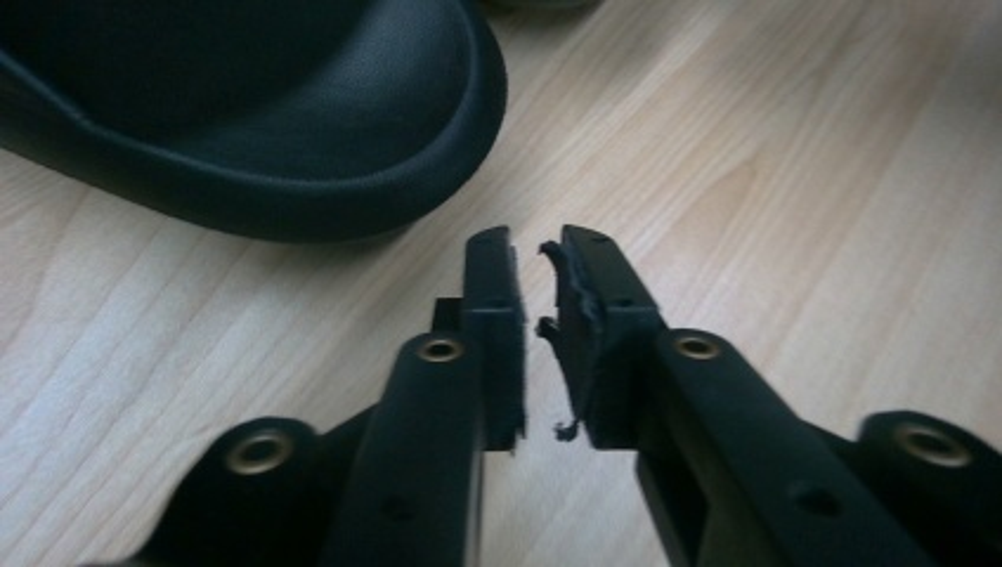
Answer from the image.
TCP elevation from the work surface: 3.4 centimeters.
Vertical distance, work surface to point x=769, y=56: 0.0 centimeters.
